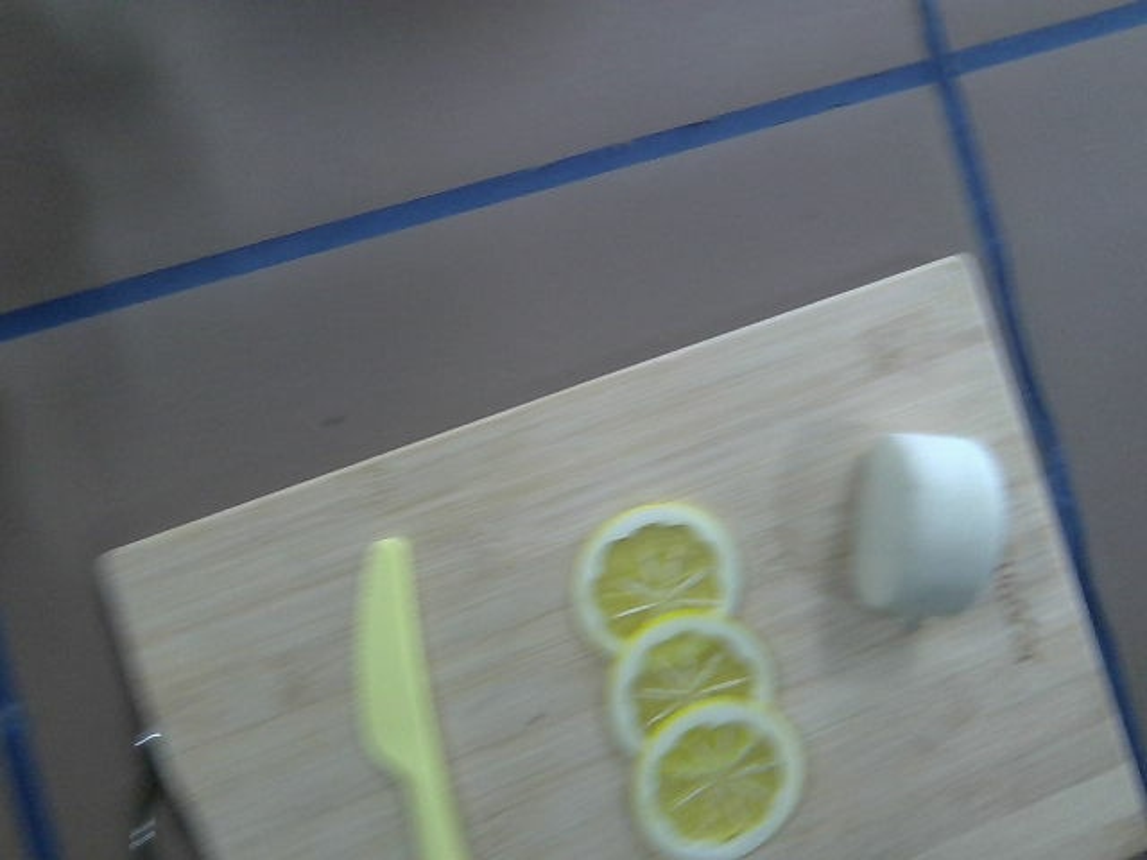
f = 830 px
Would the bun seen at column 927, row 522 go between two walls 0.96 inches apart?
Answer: No
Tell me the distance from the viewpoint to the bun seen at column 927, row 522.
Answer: Around 10.7 inches
